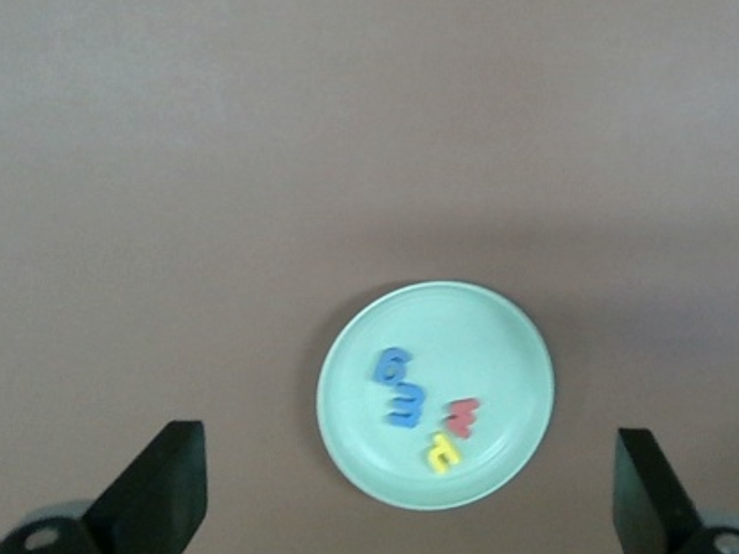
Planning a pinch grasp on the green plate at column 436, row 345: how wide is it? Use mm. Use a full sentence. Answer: The width of the green plate at column 436, row 345 is 201 millimetres.
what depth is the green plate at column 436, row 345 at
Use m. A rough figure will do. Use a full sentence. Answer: Relative to the camera, the green plate at column 436, row 345 sits at a depth of 0.60 metres.
